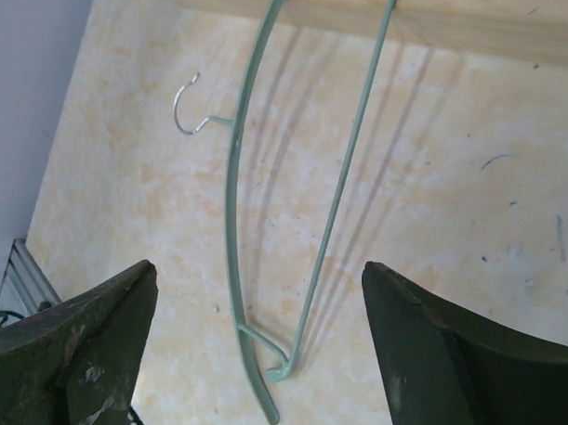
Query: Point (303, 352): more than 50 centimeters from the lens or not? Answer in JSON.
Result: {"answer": false}
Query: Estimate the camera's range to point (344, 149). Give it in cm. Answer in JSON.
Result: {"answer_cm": 30.6}
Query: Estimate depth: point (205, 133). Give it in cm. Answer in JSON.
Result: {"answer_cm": 41.6}
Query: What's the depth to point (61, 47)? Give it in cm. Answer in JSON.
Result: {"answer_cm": 69.1}
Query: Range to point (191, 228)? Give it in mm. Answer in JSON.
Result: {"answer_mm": 411}
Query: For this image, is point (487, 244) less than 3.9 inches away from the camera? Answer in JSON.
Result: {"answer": false}
